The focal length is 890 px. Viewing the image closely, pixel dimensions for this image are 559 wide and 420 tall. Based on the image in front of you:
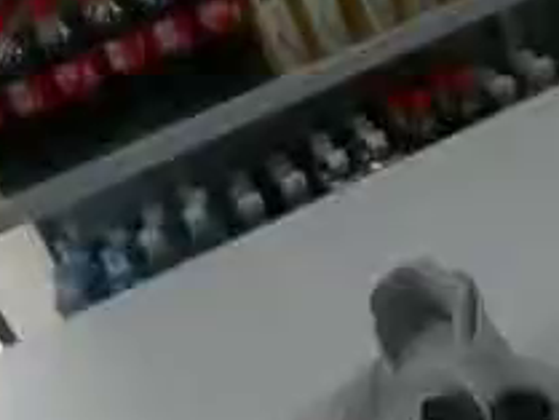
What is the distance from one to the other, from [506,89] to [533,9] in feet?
0.521

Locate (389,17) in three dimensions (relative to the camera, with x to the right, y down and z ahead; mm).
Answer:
(167, -288, 1309)

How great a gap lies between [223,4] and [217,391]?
3.111 feet

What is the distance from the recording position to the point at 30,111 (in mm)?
1286

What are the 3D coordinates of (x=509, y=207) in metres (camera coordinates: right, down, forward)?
(0.120, -0.001, 0.448)

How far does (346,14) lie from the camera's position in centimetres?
131.7

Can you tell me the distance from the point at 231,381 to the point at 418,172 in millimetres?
198

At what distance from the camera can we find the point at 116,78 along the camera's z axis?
1.296 metres

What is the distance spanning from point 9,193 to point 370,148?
51.9cm

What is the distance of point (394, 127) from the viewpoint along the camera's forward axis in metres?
1.394

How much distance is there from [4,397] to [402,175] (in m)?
0.258

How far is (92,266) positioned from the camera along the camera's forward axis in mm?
1439

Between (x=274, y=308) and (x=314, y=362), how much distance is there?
2.86 inches

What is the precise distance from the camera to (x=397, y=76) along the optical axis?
1486 millimetres

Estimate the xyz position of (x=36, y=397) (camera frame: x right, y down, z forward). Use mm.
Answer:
(-123, 97, 489)

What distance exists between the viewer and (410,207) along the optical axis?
50.3 cm

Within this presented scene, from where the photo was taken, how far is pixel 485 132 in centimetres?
55.8

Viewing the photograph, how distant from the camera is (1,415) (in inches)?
19.23
